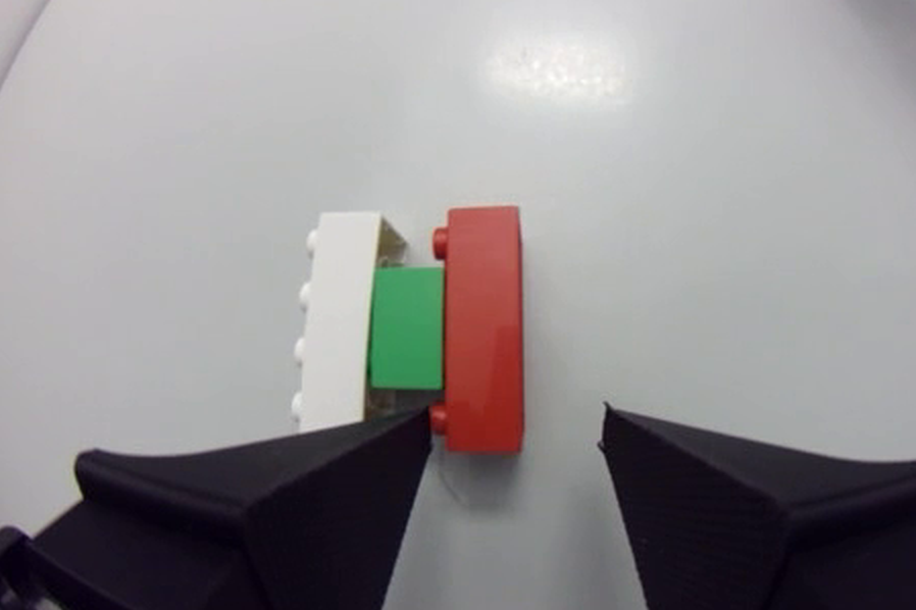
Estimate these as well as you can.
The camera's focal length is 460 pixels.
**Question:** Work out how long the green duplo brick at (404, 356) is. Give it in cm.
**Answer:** 3.1

